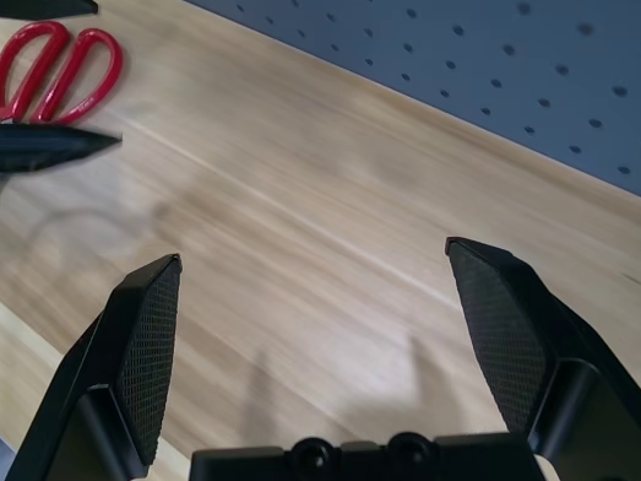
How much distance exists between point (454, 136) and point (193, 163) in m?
0.172

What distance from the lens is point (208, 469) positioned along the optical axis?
0.063 m

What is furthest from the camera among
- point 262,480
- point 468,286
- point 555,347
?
point 468,286

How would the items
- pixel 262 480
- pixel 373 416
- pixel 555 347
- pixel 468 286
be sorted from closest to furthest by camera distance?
pixel 262 480 < pixel 555 347 < pixel 468 286 < pixel 373 416

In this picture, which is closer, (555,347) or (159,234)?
(555,347)

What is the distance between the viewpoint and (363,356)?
27.3 centimetres

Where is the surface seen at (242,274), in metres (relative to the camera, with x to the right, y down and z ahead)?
(-0.048, 0.021, 0.295)

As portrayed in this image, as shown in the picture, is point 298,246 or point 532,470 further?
point 298,246

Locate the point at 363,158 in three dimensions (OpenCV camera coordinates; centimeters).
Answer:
(2.7, -5.2, 31.2)

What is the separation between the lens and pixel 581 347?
8.5cm

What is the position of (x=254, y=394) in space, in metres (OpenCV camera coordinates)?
(-0.037, 0.086, 0.269)

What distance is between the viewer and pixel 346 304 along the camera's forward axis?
0.284 meters

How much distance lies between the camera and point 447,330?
27.1 cm

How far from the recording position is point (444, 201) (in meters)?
0.297

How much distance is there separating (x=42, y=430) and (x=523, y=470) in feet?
0.225

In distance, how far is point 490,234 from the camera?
0.287m

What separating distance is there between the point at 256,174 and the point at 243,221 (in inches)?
1.30

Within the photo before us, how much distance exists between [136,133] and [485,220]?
24.0 cm

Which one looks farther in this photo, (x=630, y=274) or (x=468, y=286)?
(x=630, y=274)

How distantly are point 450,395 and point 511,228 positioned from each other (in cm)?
10.2

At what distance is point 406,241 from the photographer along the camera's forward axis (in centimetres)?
29.2

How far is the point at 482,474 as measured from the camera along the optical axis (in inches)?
2.44

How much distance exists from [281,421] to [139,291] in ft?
0.608
